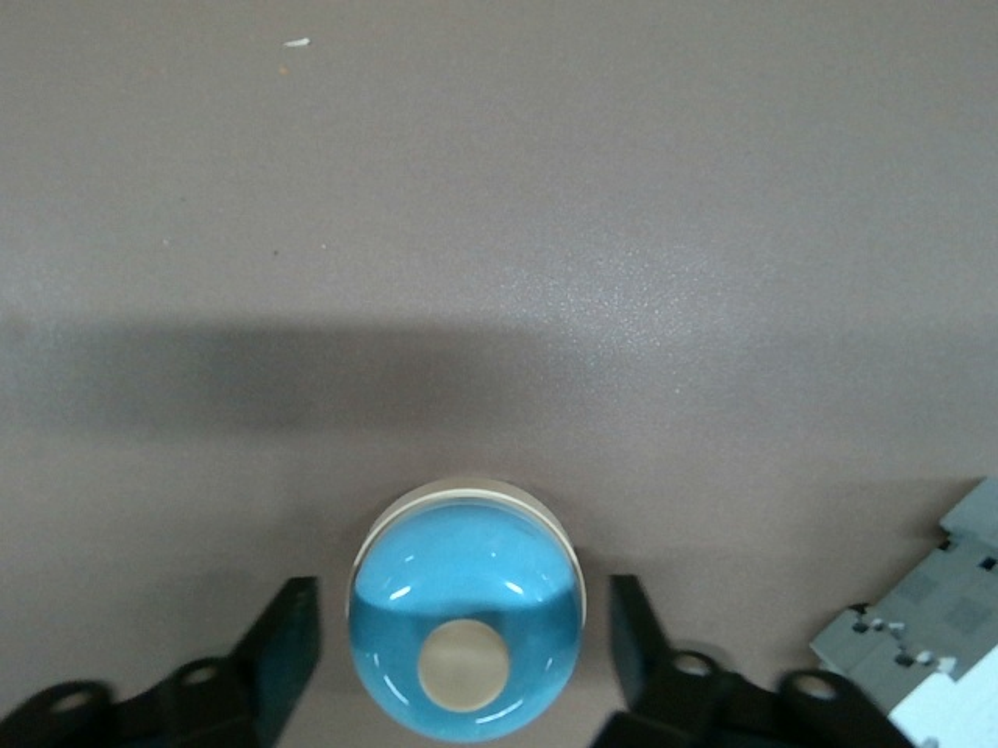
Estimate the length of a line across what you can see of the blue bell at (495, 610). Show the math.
Physical span ~ 5.5 cm
Opposite edges: (348, 610), (585, 610)
Span in the image = 585 - 348 = 237 px
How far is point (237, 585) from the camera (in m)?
0.164
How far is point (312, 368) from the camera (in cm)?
16.1
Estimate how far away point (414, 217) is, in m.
0.160
